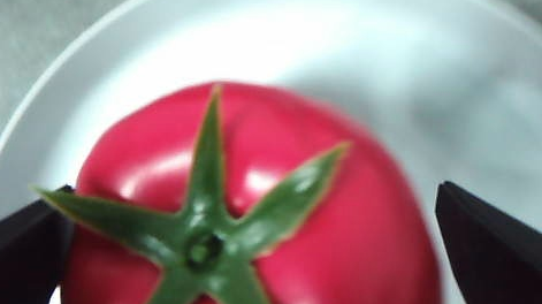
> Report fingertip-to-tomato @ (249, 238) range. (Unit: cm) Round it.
4 cm
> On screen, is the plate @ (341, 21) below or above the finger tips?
above
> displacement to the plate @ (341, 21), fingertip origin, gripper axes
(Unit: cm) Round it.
right: 2 cm; up: 3 cm; forward: 5 cm
